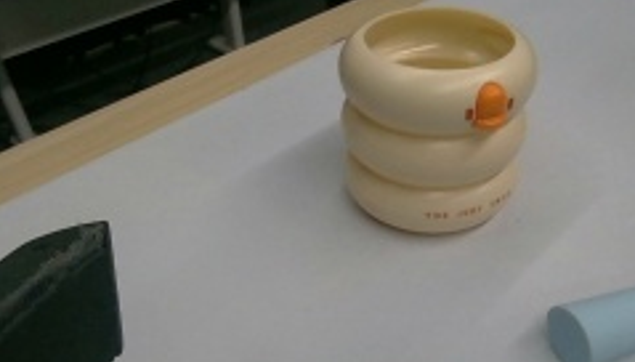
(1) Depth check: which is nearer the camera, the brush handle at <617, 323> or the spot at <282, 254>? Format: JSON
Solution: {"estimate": "brush handle at <617, 323>"}
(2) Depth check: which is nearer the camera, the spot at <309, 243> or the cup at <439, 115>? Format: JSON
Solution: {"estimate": "cup at <439, 115>"}
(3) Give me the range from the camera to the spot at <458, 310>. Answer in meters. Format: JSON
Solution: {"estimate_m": 0.283}
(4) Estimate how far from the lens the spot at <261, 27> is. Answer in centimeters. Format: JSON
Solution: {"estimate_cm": 228.8}
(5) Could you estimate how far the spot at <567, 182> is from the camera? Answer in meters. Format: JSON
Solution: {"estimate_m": 0.358}
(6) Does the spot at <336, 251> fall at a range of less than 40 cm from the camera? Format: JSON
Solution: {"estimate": true}
